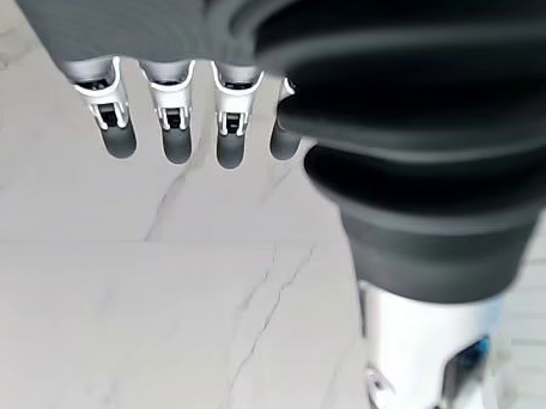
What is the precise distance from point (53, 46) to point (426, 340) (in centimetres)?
13.9

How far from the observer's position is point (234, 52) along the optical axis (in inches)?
2.92

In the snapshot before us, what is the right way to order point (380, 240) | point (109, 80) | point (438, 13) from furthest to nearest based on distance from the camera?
point (109, 80) → point (380, 240) → point (438, 13)

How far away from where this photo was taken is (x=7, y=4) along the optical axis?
746mm

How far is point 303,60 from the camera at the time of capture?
64 millimetres

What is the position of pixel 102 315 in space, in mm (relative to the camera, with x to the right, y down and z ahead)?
(-360, 234, 750)

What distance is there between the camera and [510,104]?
0.179ft

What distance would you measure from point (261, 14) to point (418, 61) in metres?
0.03

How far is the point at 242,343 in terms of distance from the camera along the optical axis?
993 mm

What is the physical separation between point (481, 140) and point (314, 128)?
0.03 metres

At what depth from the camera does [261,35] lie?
0.07 meters

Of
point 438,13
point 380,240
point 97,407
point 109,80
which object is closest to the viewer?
point 438,13

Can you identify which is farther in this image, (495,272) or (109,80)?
(109,80)

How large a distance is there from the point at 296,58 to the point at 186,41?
25mm

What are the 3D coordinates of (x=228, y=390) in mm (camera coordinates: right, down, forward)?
(-117, 482, 935)

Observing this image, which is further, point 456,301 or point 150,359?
point 150,359

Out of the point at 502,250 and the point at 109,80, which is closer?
the point at 502,250

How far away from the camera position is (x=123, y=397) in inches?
29.65

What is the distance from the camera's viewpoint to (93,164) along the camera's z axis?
79.6cm

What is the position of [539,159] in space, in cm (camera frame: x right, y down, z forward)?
(4.0, -0.7, 6.1)

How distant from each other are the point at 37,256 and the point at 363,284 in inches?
30.50

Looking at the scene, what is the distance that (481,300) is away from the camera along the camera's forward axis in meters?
0.08

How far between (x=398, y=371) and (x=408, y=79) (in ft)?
0.40
